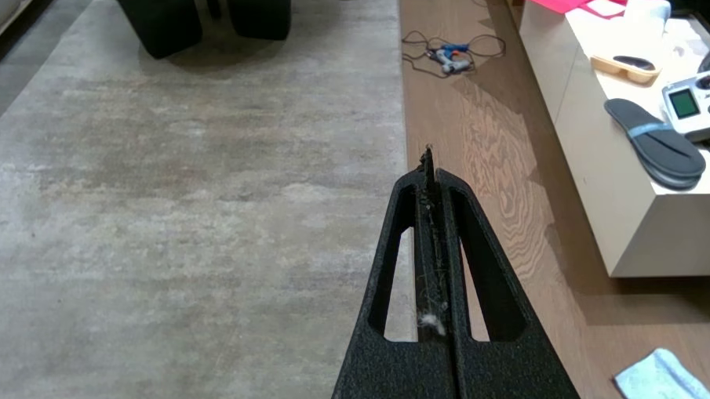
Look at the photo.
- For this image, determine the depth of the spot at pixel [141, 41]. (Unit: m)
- 1.990 metres
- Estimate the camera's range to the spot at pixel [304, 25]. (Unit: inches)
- 86.6 inches
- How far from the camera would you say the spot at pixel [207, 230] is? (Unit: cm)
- 146.1 centimetres
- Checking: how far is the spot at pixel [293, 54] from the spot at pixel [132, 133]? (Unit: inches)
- 26.8 inches
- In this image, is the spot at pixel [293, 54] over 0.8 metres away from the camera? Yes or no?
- Yes
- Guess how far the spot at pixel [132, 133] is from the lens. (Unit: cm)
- 175.9 centimetres
